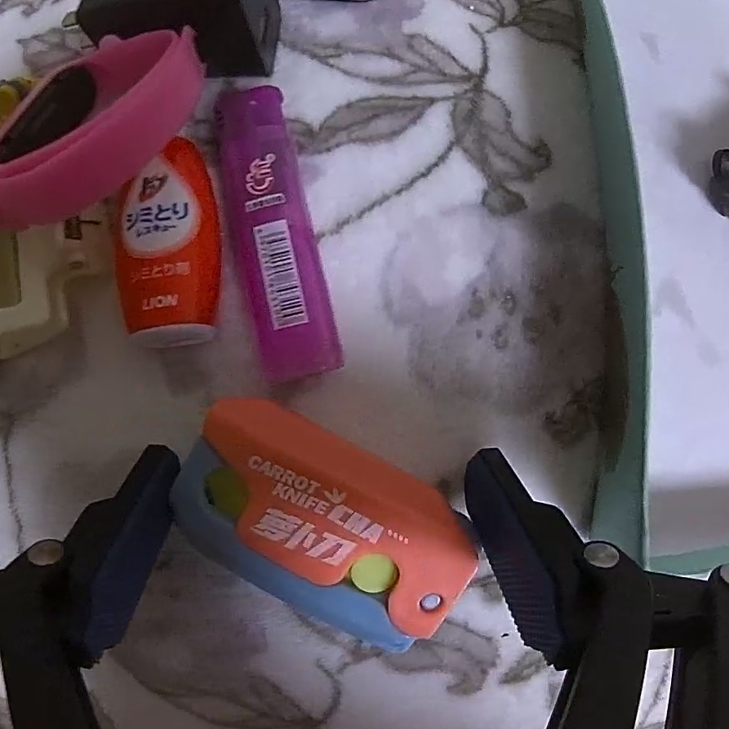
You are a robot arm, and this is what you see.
Would a 4 centimeters slot accommodate the purple lighter widthwise? (yes/no) Yes.
What depth does the camera see the orange bottle at, in centimetres? 11.6 centimeters.
